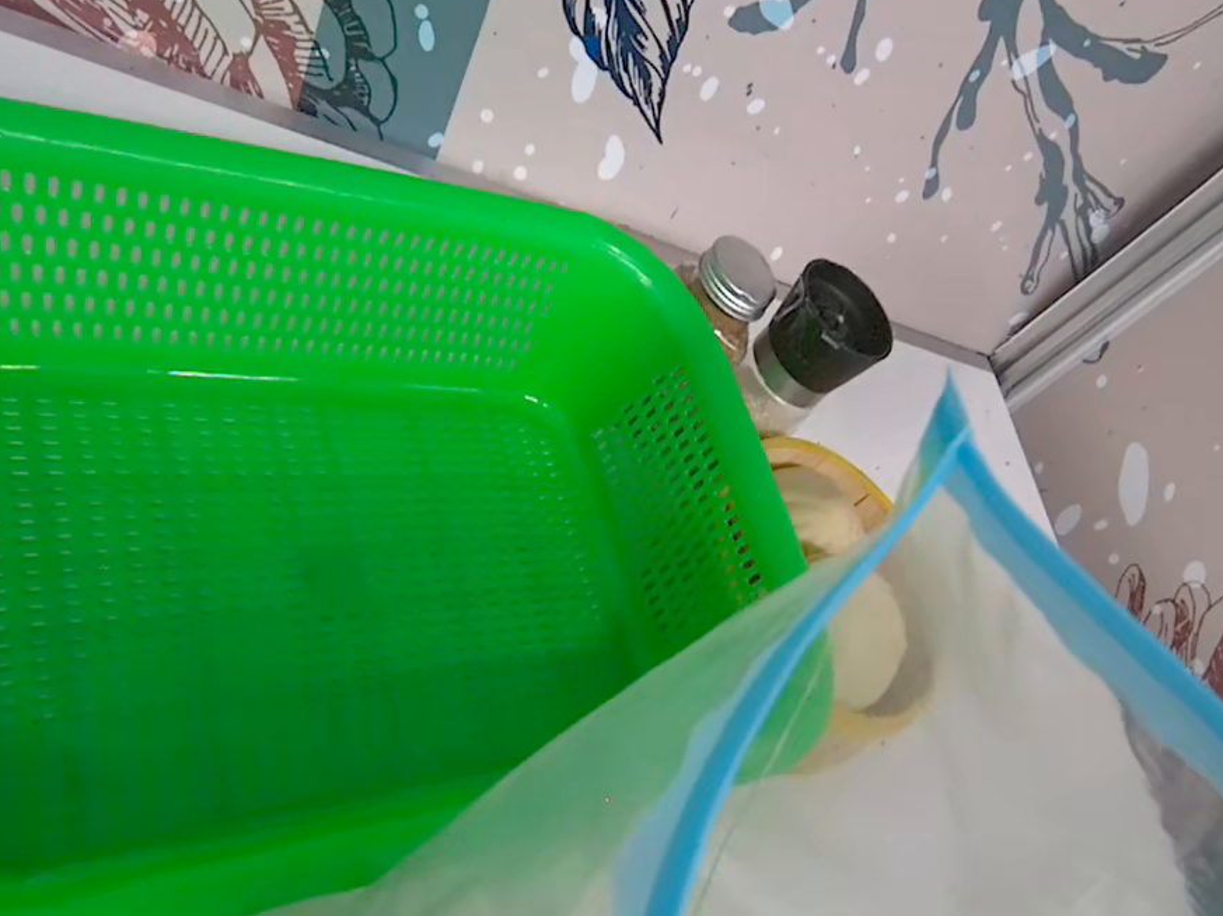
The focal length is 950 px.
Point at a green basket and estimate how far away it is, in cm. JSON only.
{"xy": [226, 478], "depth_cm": 41.0}
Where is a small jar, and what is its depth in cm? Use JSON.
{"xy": [824, 332], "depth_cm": 48.7}
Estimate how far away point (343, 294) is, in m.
0.425
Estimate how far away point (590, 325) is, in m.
0.491
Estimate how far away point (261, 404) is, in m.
0.434
